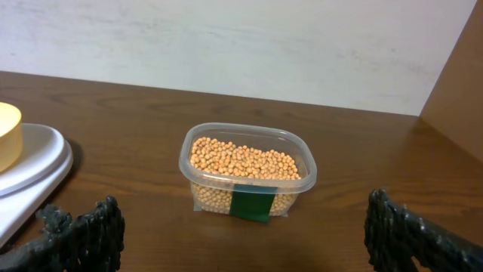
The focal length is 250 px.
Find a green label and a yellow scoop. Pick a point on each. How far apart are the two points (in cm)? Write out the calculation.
Green label: pixel (250, 206), depth: about 27.6 cm
Yellow scoop: pixel (10, 115), depth: about 27.5 cm
Difference across the image: about 29.1 cm
Depth difference = 27.6 - 27.5 = 0.1 cm
Distance = sqrt(difference across the image^2 + depth difference^2) = sqrt(29.1^2 + 0.1^2) = 29.1 cm
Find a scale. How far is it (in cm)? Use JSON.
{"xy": [32, 177], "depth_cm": 26.9}
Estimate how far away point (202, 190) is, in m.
0.27
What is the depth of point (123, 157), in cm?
36.4
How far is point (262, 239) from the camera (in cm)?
27.6
